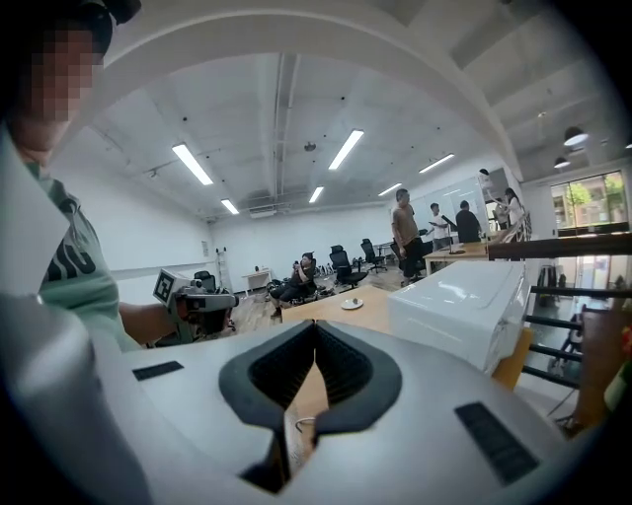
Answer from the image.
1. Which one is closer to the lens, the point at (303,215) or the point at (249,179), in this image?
The point at (249,179).
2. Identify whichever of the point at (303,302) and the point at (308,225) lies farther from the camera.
The point at (308,225).
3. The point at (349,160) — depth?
4.17 metres.
